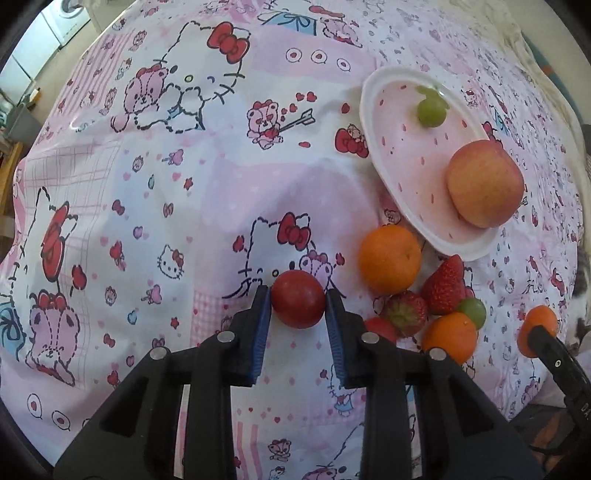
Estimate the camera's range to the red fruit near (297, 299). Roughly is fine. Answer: 0.11 meters.
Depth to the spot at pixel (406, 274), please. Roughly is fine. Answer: 0.12 meters.
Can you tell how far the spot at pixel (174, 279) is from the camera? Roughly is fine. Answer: 0.11 meters.
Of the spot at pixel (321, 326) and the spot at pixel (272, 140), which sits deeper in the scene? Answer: The spot at pixel (272, 140).
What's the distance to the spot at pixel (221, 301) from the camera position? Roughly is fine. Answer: 0.12 meters.
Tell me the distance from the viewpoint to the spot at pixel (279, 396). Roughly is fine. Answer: 0.11 meters.
